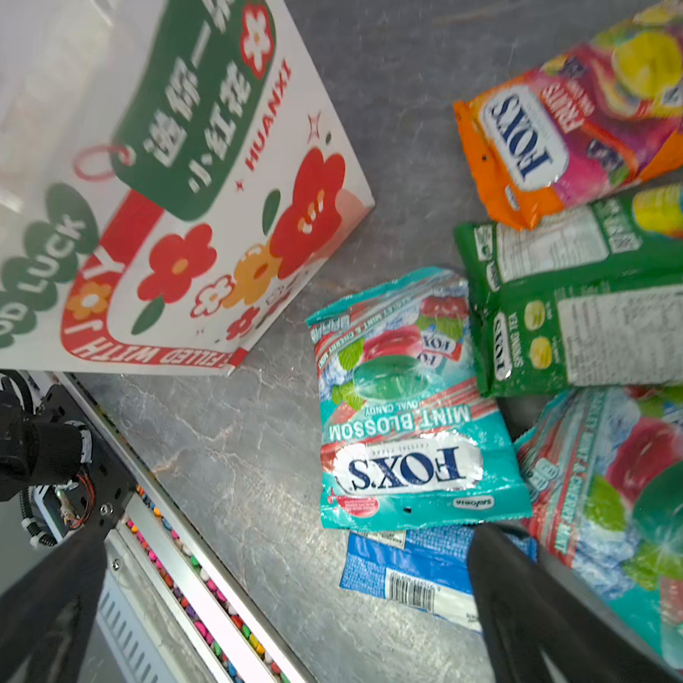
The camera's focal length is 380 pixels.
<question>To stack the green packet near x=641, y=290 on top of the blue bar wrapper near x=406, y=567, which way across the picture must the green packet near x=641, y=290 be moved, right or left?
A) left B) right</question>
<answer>A</answer>
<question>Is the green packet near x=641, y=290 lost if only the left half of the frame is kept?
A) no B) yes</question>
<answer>B</answer>
